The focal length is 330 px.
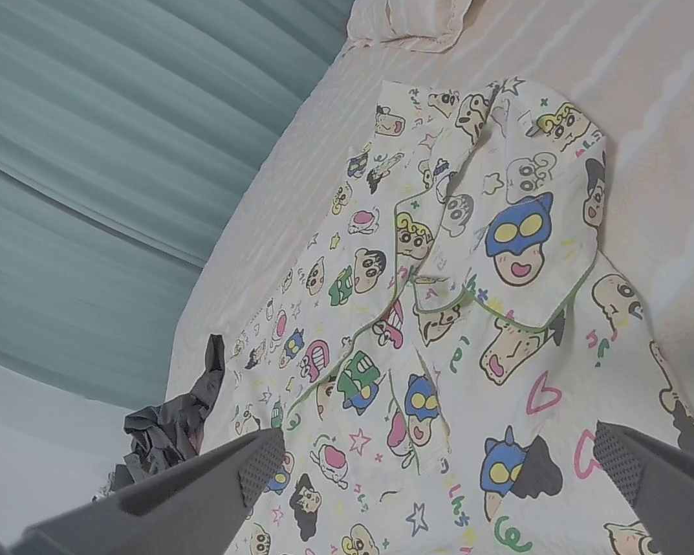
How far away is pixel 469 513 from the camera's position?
6.53 inches

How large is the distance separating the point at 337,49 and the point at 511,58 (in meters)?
1.417

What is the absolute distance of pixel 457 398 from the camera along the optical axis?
0.192 m

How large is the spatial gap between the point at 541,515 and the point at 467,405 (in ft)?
0.247

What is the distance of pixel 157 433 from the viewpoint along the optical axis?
707 millimetres

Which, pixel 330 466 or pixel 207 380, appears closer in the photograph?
pixel 330 466

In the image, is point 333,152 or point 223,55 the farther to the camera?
point 223,55

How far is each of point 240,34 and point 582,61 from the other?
1550 mm

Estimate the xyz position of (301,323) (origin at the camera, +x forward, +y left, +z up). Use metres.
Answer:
(0.452, 0.062, -0.060)

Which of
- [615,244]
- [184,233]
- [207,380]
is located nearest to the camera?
[615,244]

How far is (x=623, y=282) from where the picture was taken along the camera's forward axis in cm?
13.6

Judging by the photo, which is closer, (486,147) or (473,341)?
(473,341)

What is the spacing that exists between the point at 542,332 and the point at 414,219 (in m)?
0.177

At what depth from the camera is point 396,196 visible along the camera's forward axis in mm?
355

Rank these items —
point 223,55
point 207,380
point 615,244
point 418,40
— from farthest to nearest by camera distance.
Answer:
point 223,55 → point 207,380 → point 418,40 → point 615,244

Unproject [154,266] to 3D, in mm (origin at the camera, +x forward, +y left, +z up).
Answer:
(1830, 1093, 53)

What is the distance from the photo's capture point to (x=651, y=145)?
0.144 meters

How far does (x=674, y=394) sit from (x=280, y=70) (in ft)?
5.638

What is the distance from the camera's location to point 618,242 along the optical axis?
15.0cm

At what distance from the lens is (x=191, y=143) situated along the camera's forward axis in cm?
151.4

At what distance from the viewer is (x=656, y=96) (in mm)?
146

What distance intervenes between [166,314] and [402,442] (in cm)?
213.4

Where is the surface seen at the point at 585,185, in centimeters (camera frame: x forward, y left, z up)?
(15.4, -13.3, 5.3)
